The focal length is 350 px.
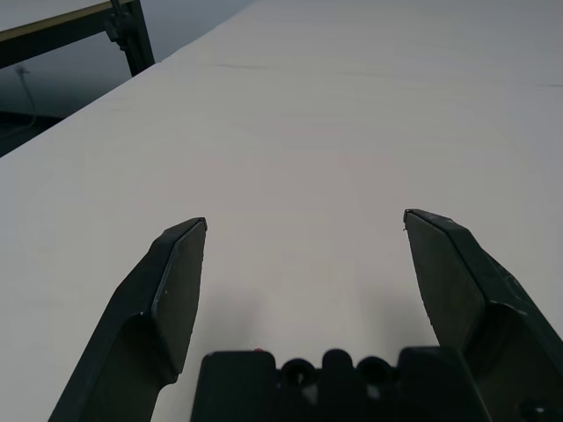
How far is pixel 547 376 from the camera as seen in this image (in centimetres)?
6.4

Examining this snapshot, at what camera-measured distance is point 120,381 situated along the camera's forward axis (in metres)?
0.071

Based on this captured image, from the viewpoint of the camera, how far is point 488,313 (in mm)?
76

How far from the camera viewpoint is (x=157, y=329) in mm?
79

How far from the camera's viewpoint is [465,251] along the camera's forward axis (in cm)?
9.0

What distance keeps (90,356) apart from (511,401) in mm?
86

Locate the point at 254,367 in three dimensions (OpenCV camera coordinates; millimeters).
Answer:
(-5, 28, 62)

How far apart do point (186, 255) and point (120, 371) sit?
3.9 cm

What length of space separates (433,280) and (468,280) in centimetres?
2.0

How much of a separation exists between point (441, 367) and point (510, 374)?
2.6 centimetres

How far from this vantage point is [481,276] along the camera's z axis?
8.2 cm

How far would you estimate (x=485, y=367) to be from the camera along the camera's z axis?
8.0cm

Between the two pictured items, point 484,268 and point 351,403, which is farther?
point 484,268

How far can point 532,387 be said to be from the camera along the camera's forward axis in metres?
0.067

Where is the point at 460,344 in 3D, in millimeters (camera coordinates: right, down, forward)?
(43, 32, 84)

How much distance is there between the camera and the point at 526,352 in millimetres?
68

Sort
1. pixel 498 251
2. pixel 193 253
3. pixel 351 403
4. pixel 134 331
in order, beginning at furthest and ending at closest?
1. pixel 498 251
2. pixel 193 253
3. pixel 134 331
4. pixel 351 403

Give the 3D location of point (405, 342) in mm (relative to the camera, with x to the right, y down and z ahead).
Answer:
(53, 56, 148)

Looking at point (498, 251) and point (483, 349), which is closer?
point (483, 349)

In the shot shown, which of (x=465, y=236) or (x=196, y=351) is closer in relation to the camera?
(x=465, y=236)

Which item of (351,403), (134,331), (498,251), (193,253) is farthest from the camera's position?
(498,251)
